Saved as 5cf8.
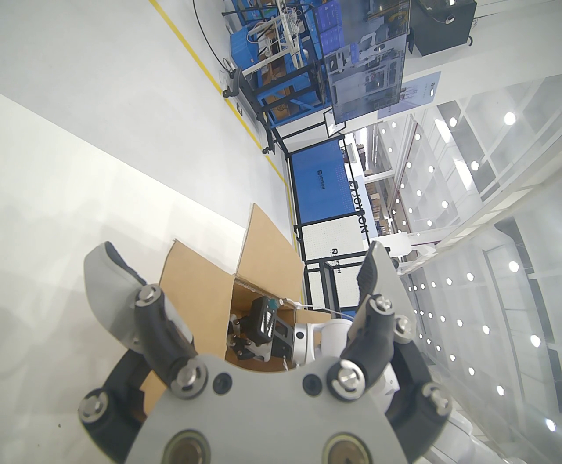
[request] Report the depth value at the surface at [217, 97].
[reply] 2.01 m
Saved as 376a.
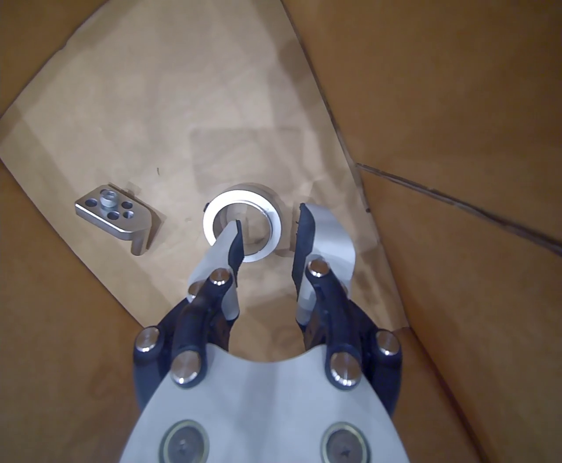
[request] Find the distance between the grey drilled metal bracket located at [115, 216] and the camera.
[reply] 0.13 m
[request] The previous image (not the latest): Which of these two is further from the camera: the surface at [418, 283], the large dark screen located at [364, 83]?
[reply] The surface at [418, 283]
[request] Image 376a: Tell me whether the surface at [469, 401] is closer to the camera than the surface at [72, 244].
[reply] Yes
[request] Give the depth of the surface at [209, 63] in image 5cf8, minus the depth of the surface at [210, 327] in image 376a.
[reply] 1.90 m
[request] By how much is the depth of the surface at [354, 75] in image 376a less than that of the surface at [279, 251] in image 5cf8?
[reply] 0.33 m
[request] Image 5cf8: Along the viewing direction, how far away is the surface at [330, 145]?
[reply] 3.62 m
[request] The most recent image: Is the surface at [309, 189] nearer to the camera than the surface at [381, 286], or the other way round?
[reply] The surface at [309, 189]
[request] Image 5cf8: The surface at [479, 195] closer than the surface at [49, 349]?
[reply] No
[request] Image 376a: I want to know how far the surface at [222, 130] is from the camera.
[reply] 0.12 m
